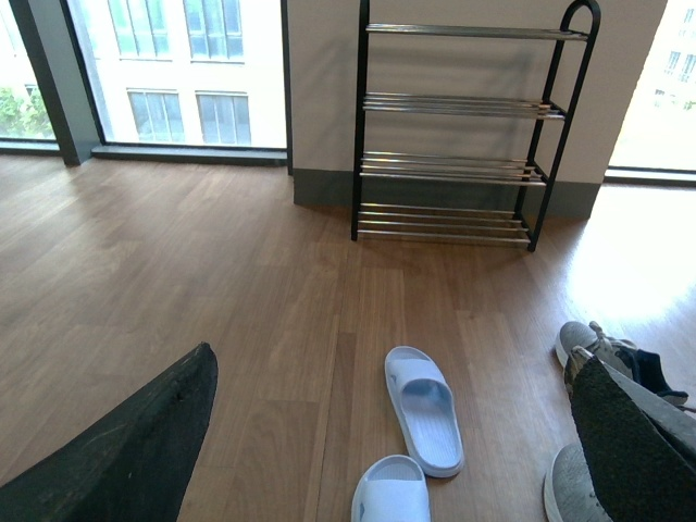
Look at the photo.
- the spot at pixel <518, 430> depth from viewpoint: 69.2 centimeters
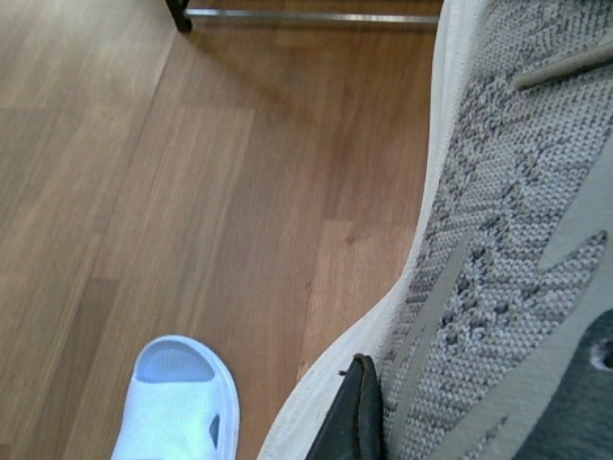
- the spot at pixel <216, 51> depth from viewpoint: 71.2 centimeters
